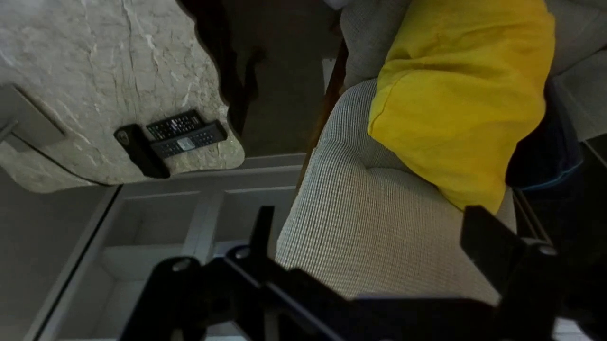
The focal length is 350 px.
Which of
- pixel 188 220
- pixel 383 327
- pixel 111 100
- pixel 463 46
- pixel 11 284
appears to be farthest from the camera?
pixel 188 220

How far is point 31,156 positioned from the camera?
82.1 centimetres

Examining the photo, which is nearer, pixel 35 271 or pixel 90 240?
pixel 35 271

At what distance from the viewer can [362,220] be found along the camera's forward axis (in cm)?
52.3

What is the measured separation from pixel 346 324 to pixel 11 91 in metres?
0.878

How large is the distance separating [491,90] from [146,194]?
50.73 inches

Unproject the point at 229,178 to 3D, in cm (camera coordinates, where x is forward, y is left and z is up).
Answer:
(141.1, 30.6, -2.2)

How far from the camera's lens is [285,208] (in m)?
1.420

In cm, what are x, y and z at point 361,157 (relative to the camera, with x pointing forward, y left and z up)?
(58.2, -9.3, 2.6)

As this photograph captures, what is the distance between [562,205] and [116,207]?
1.618 meters

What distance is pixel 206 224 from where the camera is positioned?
51.83 inches

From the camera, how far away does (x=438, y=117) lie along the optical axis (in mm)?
453

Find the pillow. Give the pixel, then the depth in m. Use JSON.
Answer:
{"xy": [464, 104], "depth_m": 0.455}

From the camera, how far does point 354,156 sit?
567 millimetres

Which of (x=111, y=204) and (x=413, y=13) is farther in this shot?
(x=111, y=204)

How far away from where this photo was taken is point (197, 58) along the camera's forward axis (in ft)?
2.134

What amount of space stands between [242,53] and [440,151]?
82.3 cm

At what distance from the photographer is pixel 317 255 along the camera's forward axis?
1.658 feet
